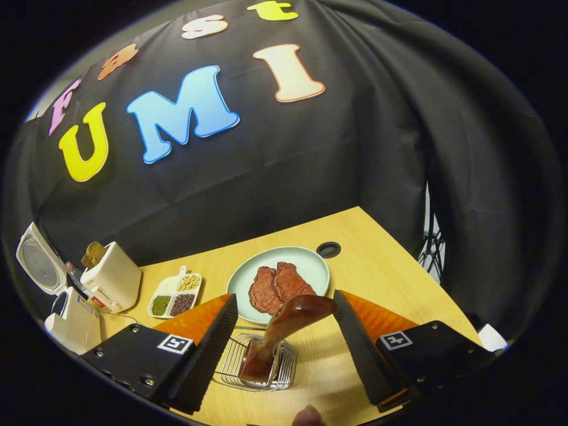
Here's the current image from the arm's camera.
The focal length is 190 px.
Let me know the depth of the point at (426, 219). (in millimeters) Roughly 561 millimeters.
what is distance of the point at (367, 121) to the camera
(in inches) Roughly 19.4 inches.
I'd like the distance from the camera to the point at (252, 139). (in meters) Roughly 0.516 meters.
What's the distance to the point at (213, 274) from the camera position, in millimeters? Roughly 425 millimeters.
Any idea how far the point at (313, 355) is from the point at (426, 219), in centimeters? Roughly 64.6 centimeters.
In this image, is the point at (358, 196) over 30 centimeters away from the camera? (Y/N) Y.
